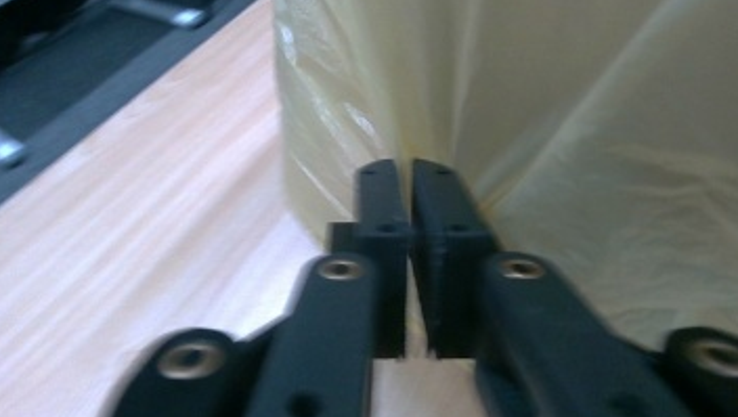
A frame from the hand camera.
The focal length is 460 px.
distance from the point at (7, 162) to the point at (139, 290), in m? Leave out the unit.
1.404
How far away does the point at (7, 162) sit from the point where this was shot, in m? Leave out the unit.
1.293
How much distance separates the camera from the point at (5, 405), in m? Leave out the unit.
0.220
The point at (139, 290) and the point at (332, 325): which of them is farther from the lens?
point at (139, 290)
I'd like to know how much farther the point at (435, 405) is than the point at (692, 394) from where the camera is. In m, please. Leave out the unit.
0.147
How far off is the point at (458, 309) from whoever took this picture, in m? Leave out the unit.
0.084
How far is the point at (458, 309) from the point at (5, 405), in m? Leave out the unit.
0.248
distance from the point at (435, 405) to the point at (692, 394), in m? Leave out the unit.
0.160
